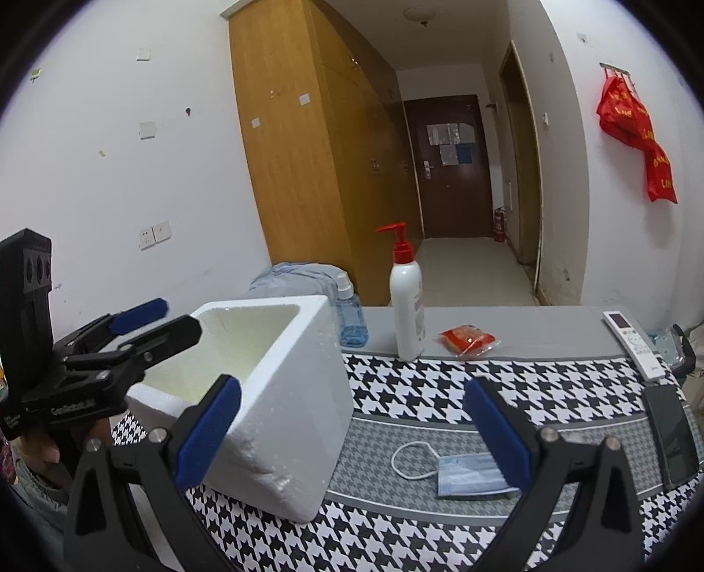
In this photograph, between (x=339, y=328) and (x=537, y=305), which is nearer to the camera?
(x=339, y=328)

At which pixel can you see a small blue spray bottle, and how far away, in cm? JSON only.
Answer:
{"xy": [350, 317], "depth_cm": 44.0}

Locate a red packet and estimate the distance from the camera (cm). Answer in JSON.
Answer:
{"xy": [469, 339], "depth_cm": 37.1}

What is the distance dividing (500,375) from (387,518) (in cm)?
24.0

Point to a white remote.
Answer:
[634, 343]

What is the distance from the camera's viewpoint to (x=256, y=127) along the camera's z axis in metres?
1.322

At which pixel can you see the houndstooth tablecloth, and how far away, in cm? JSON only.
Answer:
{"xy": [418, 387], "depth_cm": 34.2}

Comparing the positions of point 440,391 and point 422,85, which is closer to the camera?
point 440,391

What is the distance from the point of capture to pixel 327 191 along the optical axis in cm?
138.0

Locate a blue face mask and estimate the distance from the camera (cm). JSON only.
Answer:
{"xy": [467, 478], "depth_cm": 18.7}

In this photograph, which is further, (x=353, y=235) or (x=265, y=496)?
(x=353, y=235)

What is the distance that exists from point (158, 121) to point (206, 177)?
44.5cm

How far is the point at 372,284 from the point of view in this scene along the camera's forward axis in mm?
1844

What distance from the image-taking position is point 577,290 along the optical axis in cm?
102.7

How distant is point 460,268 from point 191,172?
8.085 feet

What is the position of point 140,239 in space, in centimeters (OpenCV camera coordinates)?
(-93.8, -26.7, 89.4)

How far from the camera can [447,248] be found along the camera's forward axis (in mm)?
3260

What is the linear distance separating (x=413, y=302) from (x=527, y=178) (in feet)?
8.301

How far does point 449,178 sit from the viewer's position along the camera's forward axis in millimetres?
3255

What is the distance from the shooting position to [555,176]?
1156 mm

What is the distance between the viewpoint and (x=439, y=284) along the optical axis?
7.715ft

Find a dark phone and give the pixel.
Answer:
[671,434]

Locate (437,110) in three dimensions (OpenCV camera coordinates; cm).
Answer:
(113.8, -254.9, 285.4)
